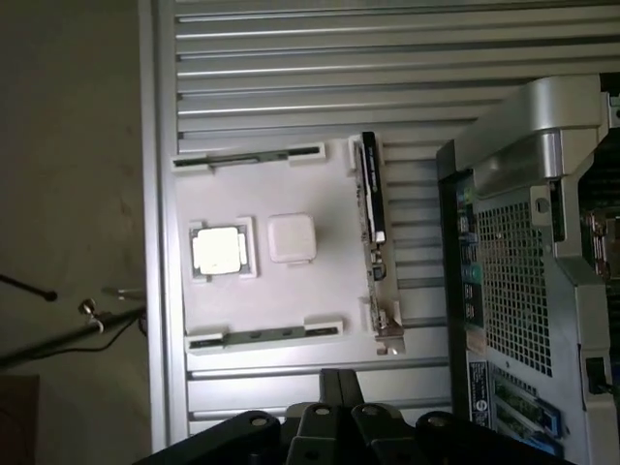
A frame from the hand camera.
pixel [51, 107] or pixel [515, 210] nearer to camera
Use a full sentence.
Of pixel [51, 107] and pixel [515, 210], the one in front from the camera's view is pixel [515, 210].
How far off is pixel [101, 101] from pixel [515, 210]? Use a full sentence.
The distance from pixel [515, 210] to pixel [101, 101] is 54.9 inches.
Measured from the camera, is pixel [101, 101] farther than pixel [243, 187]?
Yep
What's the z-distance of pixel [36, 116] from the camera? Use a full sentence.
The z-distance from the camera to pixel [36, 116] is 50.6 inches.
